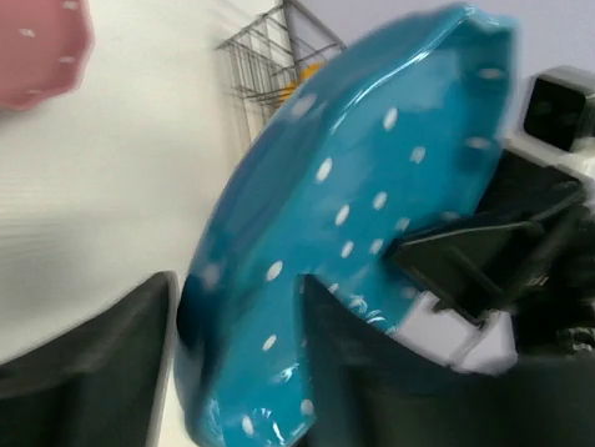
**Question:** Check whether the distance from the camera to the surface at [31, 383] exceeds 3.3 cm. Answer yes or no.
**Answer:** yes

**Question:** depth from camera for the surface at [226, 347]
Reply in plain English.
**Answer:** The surface at [226, 347] sits about 14 cm away.

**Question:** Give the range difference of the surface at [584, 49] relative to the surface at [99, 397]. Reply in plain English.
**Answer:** The gap is 71 cm.

